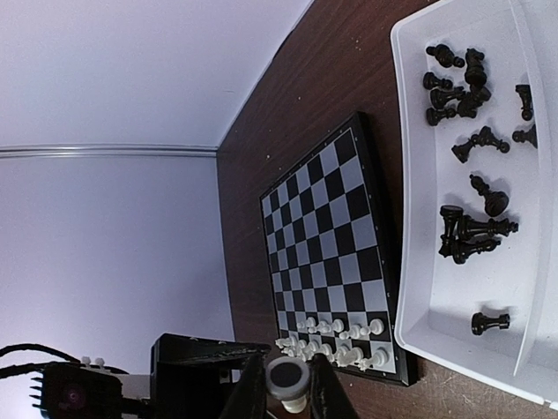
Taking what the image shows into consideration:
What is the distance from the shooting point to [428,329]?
218 millimetres

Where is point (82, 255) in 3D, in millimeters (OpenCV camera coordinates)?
(-538, 126, 692)

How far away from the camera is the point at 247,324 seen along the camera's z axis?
66.8cm

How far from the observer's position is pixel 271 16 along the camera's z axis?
44.1 centimetres

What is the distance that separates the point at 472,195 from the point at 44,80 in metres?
0.75

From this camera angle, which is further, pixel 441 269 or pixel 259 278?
pixel 259 278

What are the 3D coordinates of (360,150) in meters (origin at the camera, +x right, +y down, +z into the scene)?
(0.084, -0.060, 0.294)

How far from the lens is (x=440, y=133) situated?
0.717ft

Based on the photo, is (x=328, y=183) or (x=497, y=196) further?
(x=328, y=183)

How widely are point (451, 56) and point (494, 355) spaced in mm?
231

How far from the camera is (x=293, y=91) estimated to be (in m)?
0.45

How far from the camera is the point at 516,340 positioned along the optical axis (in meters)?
0.15

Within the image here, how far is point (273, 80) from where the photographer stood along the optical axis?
518 mm

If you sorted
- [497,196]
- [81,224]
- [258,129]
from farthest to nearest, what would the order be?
1. [81,224]
2. [258,129]
3. [497,196]

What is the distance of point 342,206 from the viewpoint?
323mm

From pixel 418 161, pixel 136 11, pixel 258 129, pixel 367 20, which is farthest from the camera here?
pixel 258 129

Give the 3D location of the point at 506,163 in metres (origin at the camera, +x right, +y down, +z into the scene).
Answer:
(0.160, -0.032, 0.166)

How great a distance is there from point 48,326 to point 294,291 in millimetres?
690

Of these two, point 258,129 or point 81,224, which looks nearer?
point 258,129

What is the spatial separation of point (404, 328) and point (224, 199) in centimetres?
65.9

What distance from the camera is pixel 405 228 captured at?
214 millimetres

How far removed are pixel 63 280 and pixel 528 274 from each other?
913 mm

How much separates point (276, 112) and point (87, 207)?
1.990 ft
